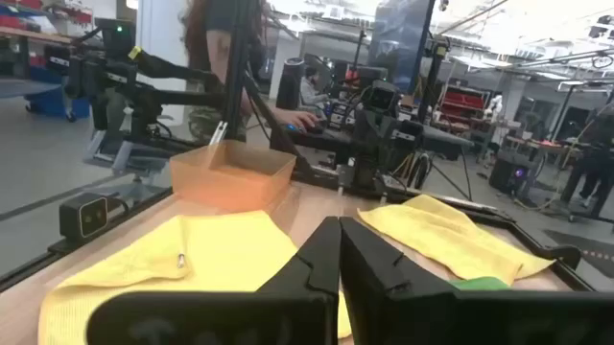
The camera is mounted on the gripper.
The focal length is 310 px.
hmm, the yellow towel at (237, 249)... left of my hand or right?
left

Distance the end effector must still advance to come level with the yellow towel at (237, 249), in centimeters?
about 27.8 centimeters

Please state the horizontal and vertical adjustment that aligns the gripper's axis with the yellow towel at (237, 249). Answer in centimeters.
11.1 centimeters left / 19.7 centimeters down

